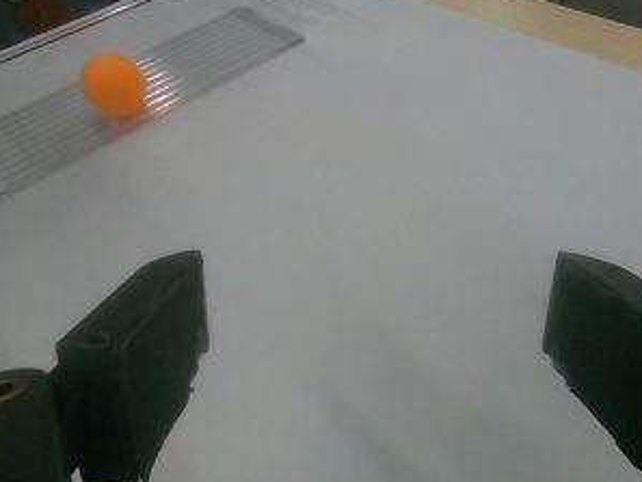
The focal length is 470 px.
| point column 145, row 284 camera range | 8 centimetres |
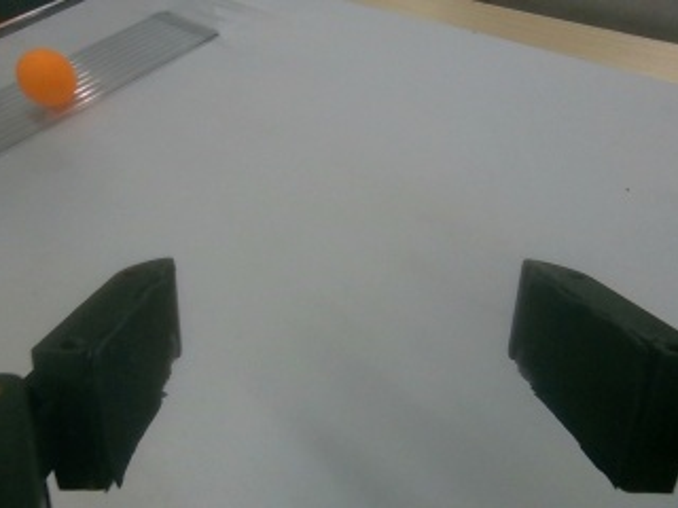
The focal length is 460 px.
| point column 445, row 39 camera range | 37 centimetres |
